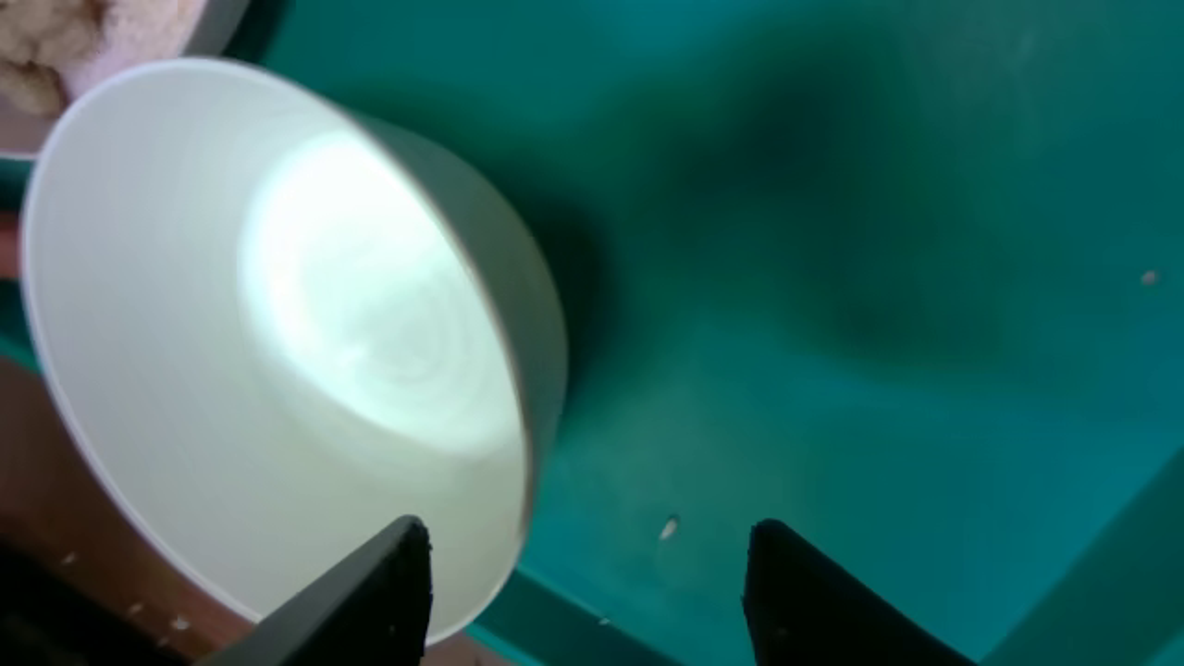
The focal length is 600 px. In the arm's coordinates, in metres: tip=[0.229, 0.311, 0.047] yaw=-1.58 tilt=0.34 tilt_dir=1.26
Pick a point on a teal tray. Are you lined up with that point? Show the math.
Teal tray: at (844, 191)
Spot straight below the gripper: (655, 416)
Error right in the picture ≈ 0.034 m
Error up in the picture ≈ 0.053 m
Picture right, in the arm's axes = (cos(yaw), sin(yaw)) = (cos(-1.58), sin(-1.58)) = (-0.009, -1.000)
Picture up, in the arm's axes = (-sin(yaw), cos(yaw)) = (1.000, -0.009)
Move = error right × picture right + error up × picture up = 0.034 × (-0.009, -1.000) + 0.053 × (1.000, -0.009) = (0.053, -0.034) m
Target = tip + move = (0.229, 0.311) + (0.053, -0.034) = (0.282, 0.277) m
Length of the move = √(0.053² + (-0.034)²) = 0.063 m
Lined up (within 0.02 m)? 0.063 ≥ 0.02, so no
